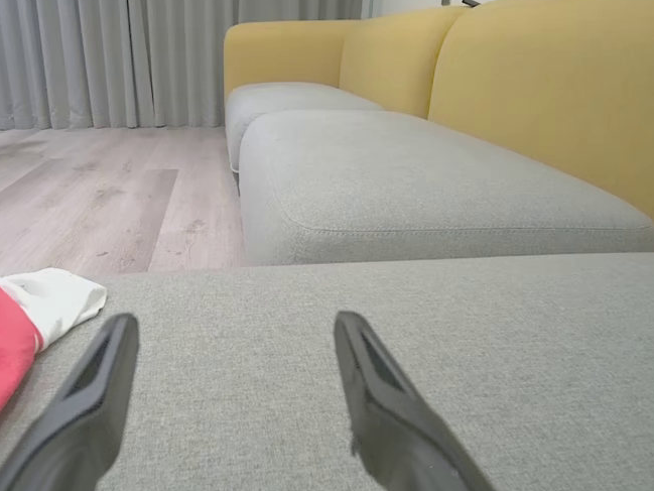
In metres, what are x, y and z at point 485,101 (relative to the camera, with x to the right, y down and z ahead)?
(0.397, -0.367, 1.389)

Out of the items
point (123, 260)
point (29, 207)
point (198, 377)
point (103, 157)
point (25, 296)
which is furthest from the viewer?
point (103, 157)

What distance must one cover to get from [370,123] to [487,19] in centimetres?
45.4

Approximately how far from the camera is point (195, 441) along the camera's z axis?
0.22m

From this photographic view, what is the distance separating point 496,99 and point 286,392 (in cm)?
123.3

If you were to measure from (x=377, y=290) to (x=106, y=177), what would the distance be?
82.37 inches

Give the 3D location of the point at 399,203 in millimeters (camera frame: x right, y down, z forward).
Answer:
(98, -58, 728)

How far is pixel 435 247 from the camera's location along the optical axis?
687mm

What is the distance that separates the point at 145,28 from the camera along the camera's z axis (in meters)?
3.37

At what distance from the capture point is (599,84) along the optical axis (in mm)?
994

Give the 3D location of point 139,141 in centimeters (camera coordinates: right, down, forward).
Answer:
(-117.6, -66.4, 301.3)

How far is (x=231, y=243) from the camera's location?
1.50 m

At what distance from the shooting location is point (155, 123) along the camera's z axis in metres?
3.59

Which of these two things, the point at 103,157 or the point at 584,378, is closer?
the point at 584,378

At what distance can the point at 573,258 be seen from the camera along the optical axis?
1.629 feet

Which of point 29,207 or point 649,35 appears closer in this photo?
point 649,35

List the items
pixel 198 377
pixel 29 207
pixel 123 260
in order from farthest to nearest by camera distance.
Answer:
1. pixel 29 207
2. pixel 123 260
3. pixel 198 377

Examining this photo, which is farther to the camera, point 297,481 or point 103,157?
point 103,157

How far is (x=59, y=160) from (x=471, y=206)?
93.70 inches

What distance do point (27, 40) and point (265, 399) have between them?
12.737 ft

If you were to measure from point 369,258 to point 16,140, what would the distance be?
315.6cm

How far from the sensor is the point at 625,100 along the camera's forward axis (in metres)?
0.93

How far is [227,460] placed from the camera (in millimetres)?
212
